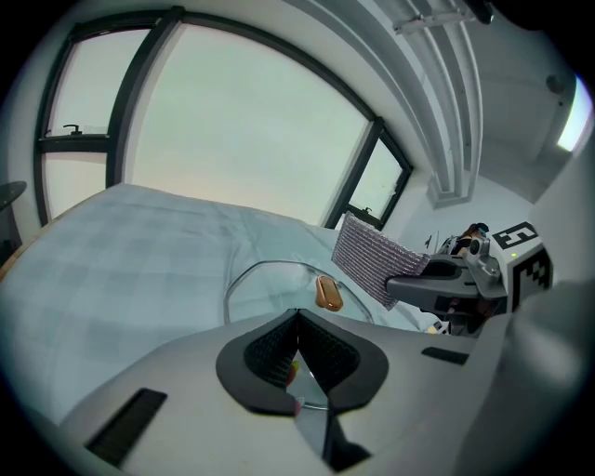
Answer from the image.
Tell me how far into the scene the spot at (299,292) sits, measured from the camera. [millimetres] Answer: 290 mm
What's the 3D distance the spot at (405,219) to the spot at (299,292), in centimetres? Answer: 175.9 cm
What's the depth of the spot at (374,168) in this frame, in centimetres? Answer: 119.7 cm
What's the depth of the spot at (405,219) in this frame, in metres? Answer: 1.443 m
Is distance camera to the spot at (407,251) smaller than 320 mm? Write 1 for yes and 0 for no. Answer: 1
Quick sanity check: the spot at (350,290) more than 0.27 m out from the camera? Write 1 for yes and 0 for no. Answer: 1
